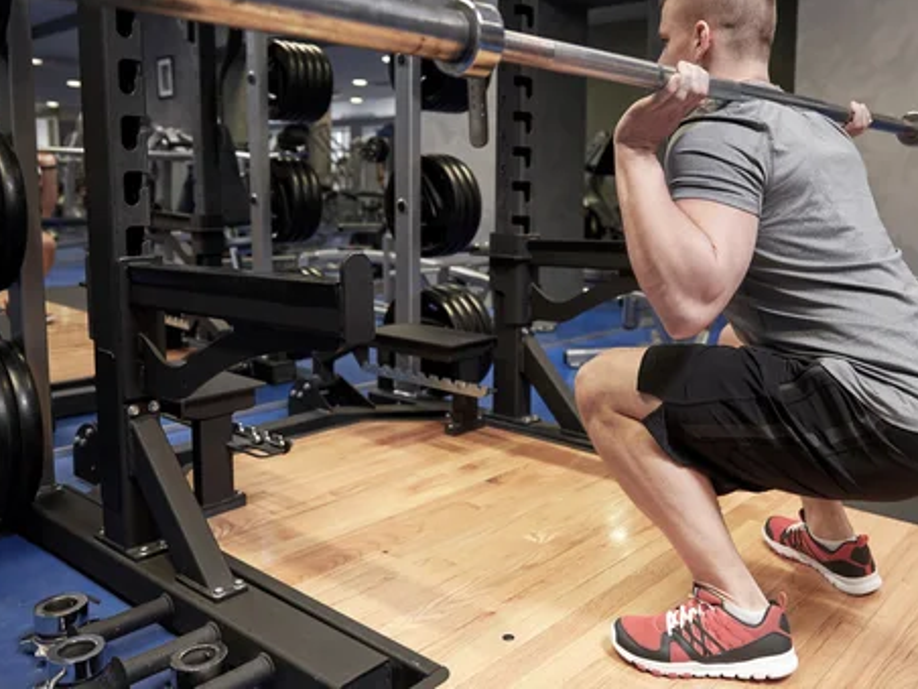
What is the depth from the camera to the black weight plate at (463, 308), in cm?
298.6
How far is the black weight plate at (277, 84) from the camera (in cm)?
332.8
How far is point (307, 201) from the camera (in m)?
3.670
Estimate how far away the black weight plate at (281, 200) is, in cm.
362.3
